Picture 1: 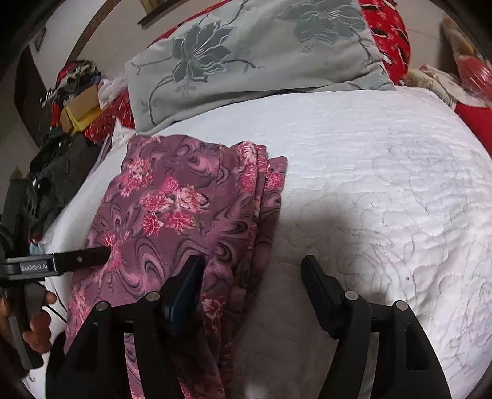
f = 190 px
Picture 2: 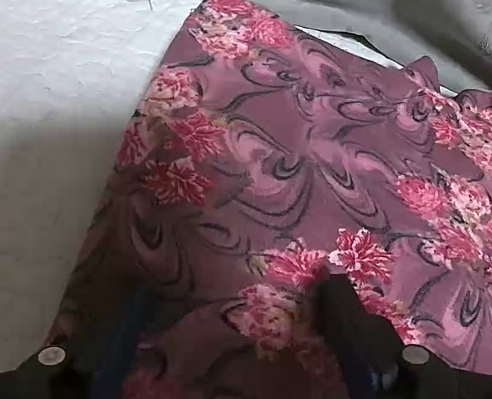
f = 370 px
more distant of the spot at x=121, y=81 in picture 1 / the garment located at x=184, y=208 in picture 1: the spot at x=121, y=81 in picture 1
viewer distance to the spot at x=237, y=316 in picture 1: 9.4 centimetres
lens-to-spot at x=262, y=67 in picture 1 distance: 26.7 centimetres
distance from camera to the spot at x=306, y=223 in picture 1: 12.7 centimetres
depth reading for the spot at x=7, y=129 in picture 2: 14.3 centimetres
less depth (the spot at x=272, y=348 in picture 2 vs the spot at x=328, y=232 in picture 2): the spot at x=272, y=348 in picture 2
